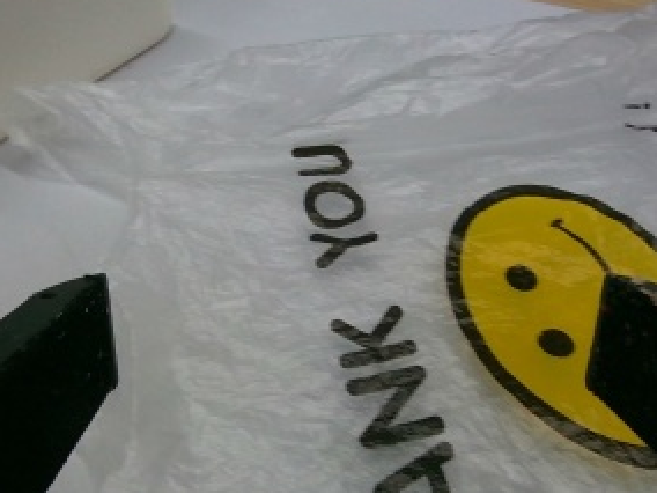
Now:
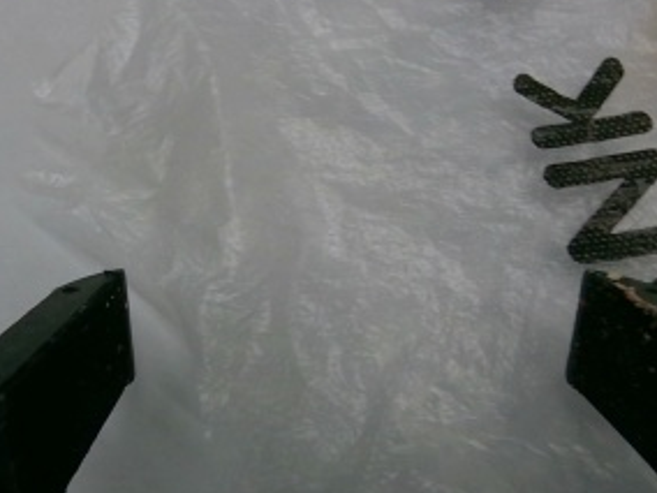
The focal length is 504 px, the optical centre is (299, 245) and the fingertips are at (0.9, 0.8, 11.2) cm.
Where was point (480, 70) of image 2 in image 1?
[309, 318]
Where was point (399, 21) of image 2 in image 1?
[258, 288]
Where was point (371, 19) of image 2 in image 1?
[241, 287]
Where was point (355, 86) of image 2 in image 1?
[224, 334]
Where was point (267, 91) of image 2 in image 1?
[167, 342]
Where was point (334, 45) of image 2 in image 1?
[214, 306]
